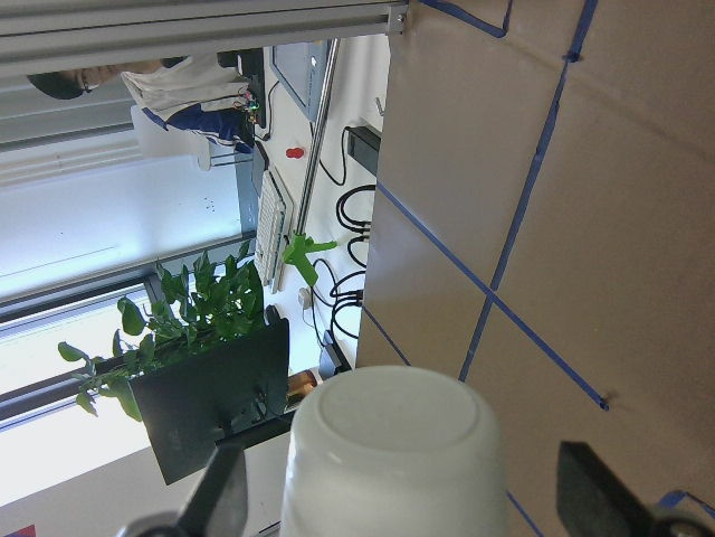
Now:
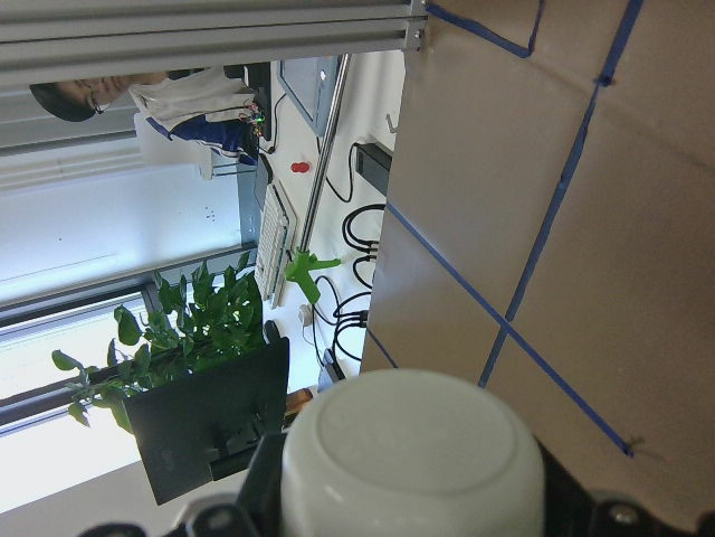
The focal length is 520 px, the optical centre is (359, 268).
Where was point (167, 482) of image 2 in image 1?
[174, 462]
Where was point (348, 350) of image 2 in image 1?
[345, 329]
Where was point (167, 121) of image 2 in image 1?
[162, 111]
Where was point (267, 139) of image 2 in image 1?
[262, 126]
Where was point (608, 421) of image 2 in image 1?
[586, 379]
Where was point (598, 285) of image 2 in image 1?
[573, 251]
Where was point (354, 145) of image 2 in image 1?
[346, 129]
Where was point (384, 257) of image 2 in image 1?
[377, 237]
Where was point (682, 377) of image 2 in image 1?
[649, 333]
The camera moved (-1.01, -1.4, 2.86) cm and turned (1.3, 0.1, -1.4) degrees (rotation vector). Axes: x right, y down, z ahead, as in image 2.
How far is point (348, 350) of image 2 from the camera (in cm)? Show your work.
Same point in image 1: (345, 329)
Lens distortion: small
With the camera's turn undone = (345, 329) rotated by (-1.3, -0.1, 1.4) degrees = (342, 341)
Disparity in y = 341 − 350 = -9 px, too small to triangulate
Depth ≈ 103.8 cm
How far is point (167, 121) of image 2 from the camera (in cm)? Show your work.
Same point in image 1: (162, 111)
Lens distortion: small
With the camera's turn undone = (162, 111) rotated by (-1.3, -0.1, 1.4) degrees = (166, 119)
Disparity in y = 119 − 121 = -2 px, too small to triangulate
Depth ≈ 149.5 cm
